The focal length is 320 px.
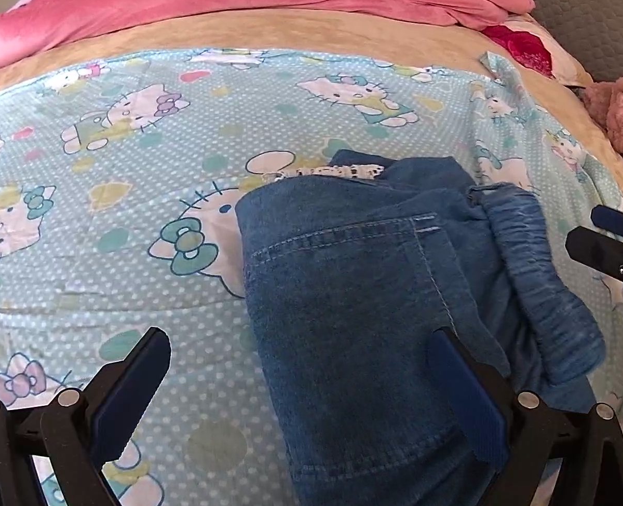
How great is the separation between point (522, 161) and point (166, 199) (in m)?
0.347

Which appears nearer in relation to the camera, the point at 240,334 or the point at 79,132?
the point at 240,334

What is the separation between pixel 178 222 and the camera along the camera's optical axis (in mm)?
189

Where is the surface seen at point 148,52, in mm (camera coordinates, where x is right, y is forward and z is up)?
(-219, 329, 271)

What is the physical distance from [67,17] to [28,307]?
2.085 ft

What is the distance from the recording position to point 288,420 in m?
0.114

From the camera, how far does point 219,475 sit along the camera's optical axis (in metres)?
0.112

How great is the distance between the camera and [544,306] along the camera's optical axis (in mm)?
111

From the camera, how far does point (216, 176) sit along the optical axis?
21.3cm

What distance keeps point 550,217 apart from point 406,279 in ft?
0.754

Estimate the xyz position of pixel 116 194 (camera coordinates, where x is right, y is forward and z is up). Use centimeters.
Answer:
(-14.0, 19.7, 4.1)

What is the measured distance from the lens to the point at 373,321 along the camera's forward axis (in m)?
0.123

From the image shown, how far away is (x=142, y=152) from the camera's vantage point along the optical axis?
22.4cm

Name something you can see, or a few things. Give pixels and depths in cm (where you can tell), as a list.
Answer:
- grey headboard (609, 23)
- cartoon-cat print sheet (99, 183): 20.1 cm

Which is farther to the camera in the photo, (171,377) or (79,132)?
(79,132)

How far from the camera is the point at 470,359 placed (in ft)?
0.286

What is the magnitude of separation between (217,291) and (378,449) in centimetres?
11.2

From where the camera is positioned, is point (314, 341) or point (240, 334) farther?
point (240, 334)
